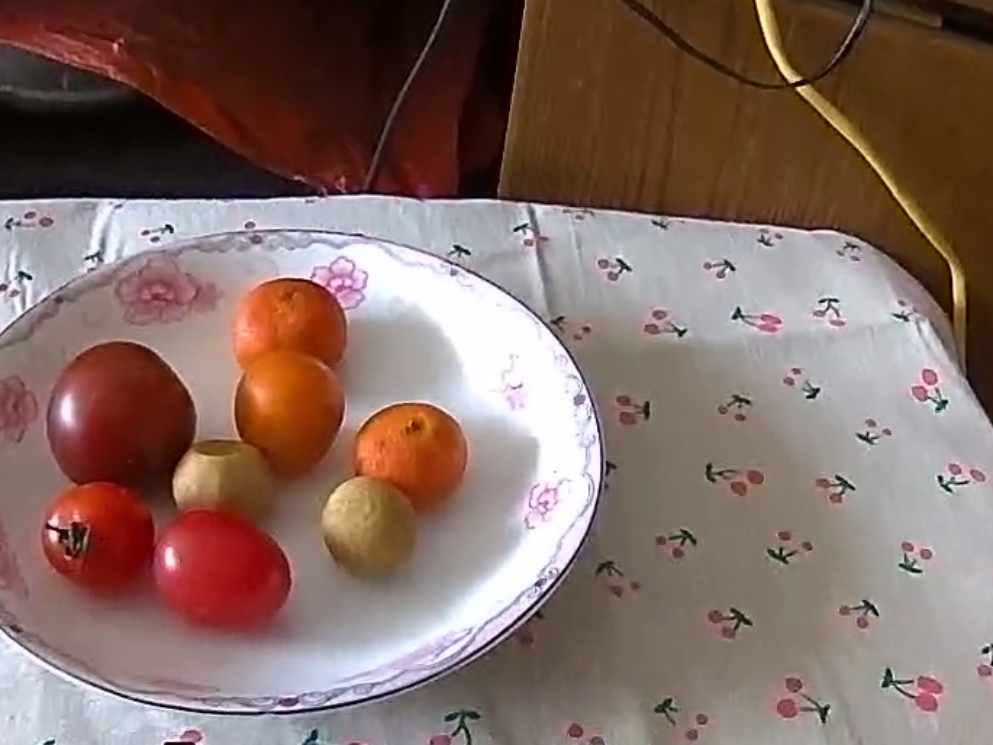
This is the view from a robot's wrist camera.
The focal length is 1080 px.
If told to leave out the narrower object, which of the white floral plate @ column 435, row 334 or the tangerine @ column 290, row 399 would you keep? the white floral plate
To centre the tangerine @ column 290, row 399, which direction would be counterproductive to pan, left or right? right
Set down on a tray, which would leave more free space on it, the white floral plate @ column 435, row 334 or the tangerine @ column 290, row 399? the tangerine
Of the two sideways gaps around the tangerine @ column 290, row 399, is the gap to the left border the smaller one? yes
